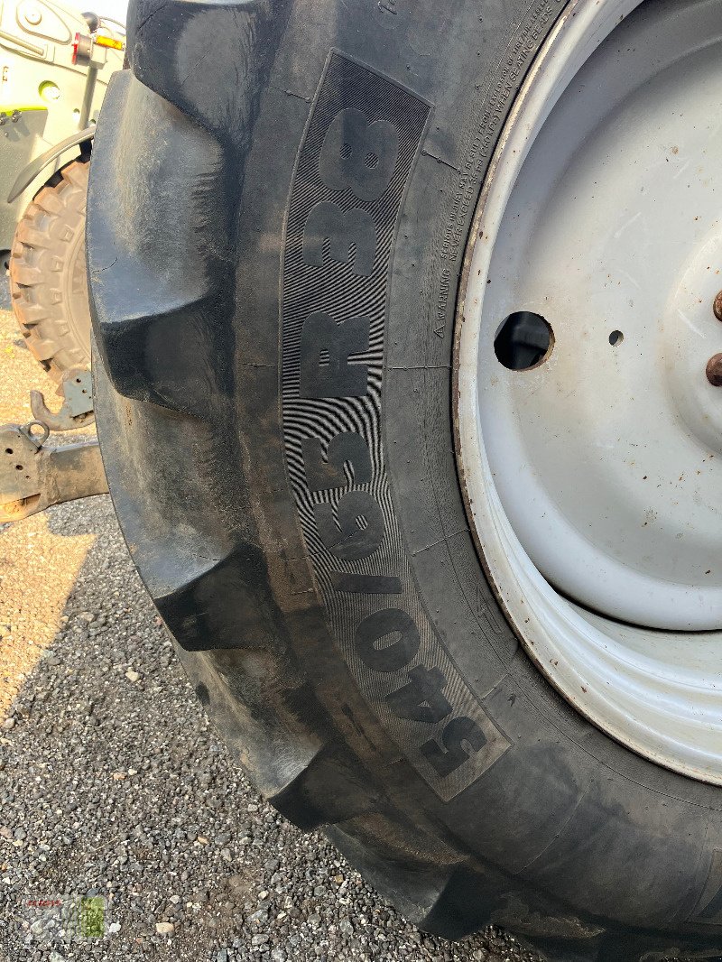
What's the grasp width for the tire size marking "540/65 r38" at (351, 422)? Give it in inches. Roughly is fine. Just the number.

3

I'm curious how long the tire size marking "540/65 r38" at (351, 422) is. Give it in inches. Roughly is fine. Just the number.

27

